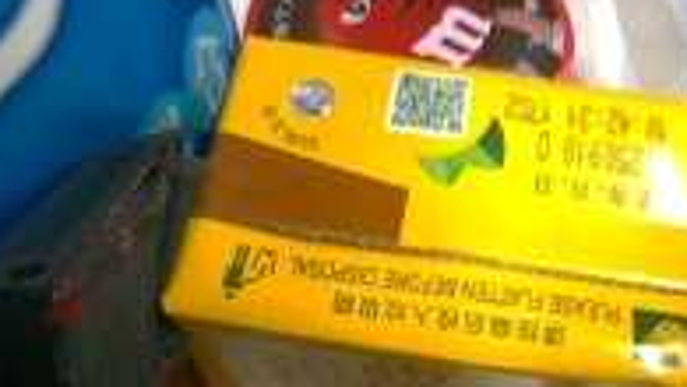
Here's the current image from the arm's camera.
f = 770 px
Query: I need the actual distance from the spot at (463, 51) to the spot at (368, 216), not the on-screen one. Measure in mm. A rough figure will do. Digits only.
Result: 63
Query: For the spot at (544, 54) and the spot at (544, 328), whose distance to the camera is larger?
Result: spot at (544, 54)
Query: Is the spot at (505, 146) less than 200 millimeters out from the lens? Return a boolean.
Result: True
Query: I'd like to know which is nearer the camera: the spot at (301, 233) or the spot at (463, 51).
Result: spot at (301, 233)
